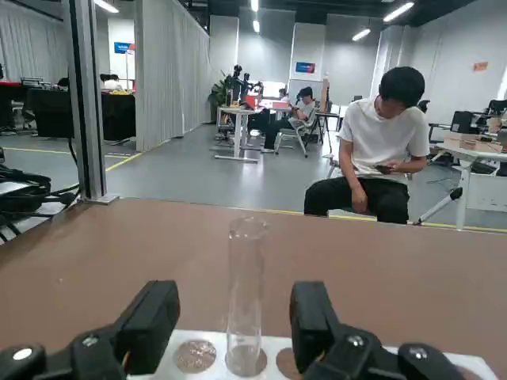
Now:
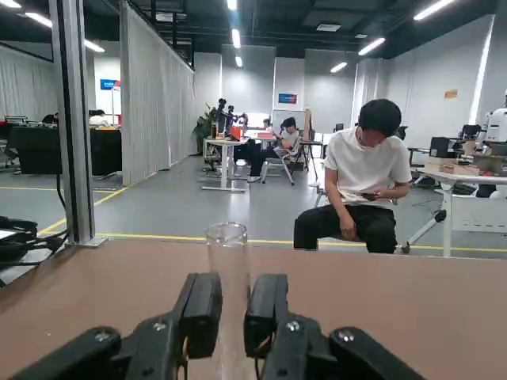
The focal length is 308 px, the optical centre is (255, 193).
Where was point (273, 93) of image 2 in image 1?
[291, 62]
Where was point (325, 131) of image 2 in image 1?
[343, 103]
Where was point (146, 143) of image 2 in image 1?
[160, 110]
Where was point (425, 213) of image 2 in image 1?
[440, 191]
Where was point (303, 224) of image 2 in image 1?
[313, 195]
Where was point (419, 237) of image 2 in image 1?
[432, 214]
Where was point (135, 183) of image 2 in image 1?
[148, 149]
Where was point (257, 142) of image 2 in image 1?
[271, 112]
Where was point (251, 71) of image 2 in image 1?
[269, 37]
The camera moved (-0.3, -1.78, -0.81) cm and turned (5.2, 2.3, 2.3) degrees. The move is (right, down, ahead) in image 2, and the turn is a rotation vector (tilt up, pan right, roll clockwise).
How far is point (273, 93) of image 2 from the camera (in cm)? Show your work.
In image 1: (291, 62)
Lens distortion: small
Without the rotation = (291, 62) rotated by (-5.2, -2.3, -2.3) degrees = (273, 93)
Shift in x = 273 − 273 = 0 px, too small to triangulate
Depth by eye ≈ 668.0 cm
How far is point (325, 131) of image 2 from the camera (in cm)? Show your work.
In image 1: (343, 103)
Lens distortion: small
Without the rotation = (343, 103) rotated by (-5.2, -2.3, -2.3) degrees = (325, 130)
Shift in y = 130 − 131 = -1 px, too small to triangulate
Depth by eye ≈ 672.9 cm
